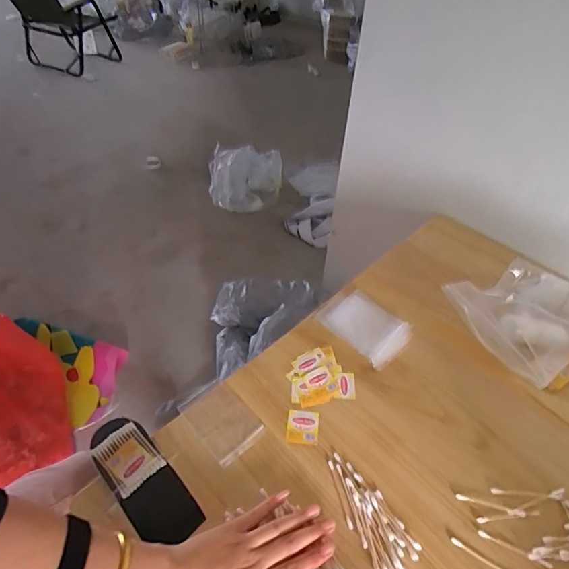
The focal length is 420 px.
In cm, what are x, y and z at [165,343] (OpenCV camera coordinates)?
(-35.0, 17.1, 122.6)

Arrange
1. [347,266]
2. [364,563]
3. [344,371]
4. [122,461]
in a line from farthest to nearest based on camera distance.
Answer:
[347,266]
[344,371]
[122,461]
[364,563]

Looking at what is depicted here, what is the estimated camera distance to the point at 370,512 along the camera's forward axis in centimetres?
46.3

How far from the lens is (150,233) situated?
157.0 cm

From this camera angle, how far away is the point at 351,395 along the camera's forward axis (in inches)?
22.35

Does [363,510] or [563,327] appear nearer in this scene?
[363,510]

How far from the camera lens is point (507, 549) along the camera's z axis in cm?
44.5

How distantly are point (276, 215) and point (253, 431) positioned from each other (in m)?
1.26

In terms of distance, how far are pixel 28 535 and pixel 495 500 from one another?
1.508ft

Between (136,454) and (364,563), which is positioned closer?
(364,563)

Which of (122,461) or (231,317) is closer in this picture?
(122,461)

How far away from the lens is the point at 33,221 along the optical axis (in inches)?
66.60

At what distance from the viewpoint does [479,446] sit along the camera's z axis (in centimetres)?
52.0

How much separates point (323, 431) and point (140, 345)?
2.745 feet

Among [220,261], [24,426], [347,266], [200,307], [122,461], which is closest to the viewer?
[122,461]

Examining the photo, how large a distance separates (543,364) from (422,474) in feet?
0.72

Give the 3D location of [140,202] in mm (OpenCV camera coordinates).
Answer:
(-572, -326, 1649)

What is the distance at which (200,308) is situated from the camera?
4.231 feet

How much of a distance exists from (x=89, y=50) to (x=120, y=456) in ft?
8.66

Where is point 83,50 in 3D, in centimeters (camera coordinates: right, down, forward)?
(-112.6, -131.1, 228.7)

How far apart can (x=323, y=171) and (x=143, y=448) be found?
1530 millimetres

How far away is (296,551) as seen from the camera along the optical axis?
0.42 meters

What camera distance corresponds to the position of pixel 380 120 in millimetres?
869
